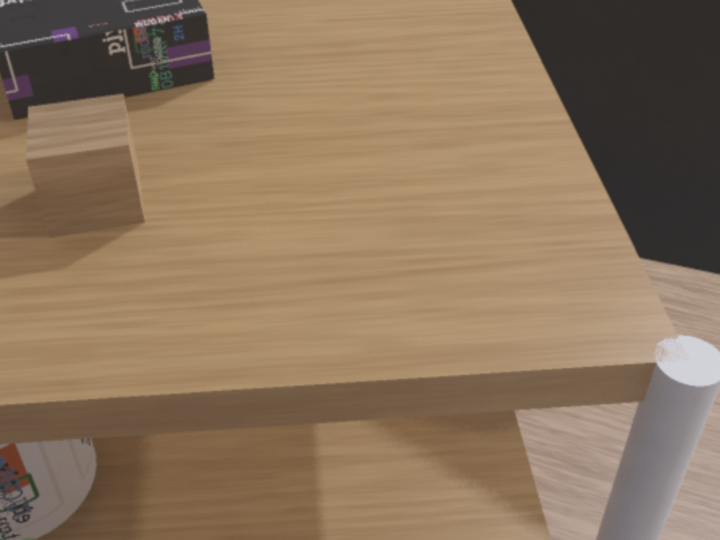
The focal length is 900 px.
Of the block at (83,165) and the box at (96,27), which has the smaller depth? block
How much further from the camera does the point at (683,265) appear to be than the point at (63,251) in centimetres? 67.0
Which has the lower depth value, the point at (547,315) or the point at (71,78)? point at (547,315)
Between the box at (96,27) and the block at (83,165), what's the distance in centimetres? 8.0
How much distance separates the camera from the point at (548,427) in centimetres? 65.0
